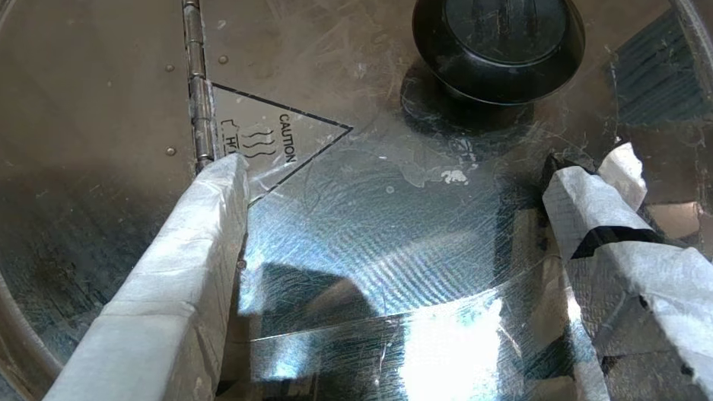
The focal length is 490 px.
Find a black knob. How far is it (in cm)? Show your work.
Position in the image: (498, 33)
Endpoints: (413, 33), (584, 33)
Apparent size = 584 − 413 = 171 px
Real size ≈ 3.1 cm
Depth = focal length × real size / apparent size = 490 × 3.1 / 171 = 8.9 cm
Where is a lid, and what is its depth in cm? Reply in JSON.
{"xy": [361, 231], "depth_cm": 9.5}
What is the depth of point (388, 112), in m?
0.102
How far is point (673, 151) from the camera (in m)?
0.098
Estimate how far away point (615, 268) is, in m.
0.064
